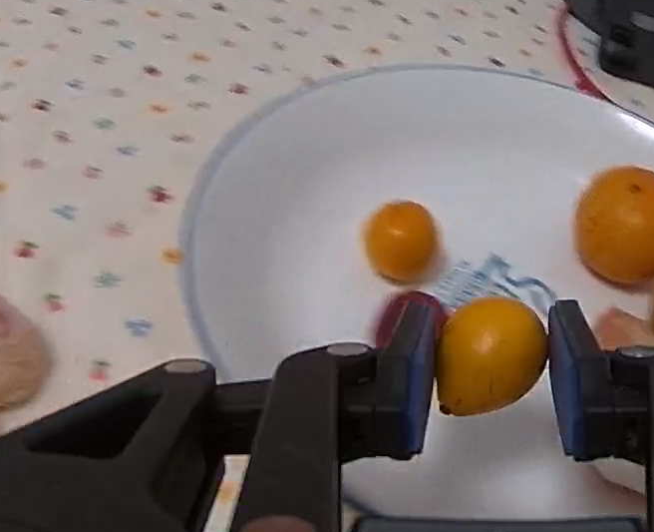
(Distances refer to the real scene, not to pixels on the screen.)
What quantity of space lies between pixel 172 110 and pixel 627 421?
0.811ft

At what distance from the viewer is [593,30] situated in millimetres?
409

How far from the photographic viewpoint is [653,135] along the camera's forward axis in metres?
0.266

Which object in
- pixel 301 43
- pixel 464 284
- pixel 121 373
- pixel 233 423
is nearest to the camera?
pixel 233 423

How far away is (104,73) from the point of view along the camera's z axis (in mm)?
319

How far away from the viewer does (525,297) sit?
0.799 feet

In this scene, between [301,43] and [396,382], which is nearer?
[396,382]

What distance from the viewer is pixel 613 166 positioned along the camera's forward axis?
27.0cm

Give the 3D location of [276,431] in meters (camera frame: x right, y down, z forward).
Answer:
(-0.006, 0.020, 0.088)

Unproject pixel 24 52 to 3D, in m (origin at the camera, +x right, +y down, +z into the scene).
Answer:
(-0.148, -0.093, 0.323)

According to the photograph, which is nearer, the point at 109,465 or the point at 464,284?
the point at 109,465

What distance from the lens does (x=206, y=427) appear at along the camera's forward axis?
0.100m

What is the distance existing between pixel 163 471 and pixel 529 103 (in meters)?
0.236

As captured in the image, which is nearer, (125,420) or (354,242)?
(125,420)

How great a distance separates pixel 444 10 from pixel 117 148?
0.213 metres

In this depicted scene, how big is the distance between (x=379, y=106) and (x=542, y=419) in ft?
0.415

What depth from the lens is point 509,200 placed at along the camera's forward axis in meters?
0.271

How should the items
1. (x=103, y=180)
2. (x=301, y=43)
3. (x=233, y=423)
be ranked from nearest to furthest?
(x=233, y=423) < (x=103, y=180) < (x=301, y=43)

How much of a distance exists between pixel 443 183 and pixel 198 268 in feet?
0.372

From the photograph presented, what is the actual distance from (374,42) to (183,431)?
0.307 meters

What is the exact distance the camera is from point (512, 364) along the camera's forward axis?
0.138 meters

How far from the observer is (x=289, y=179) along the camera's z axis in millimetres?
244

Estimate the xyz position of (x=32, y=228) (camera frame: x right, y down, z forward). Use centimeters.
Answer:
(-10.5, -1.0, 24.8)
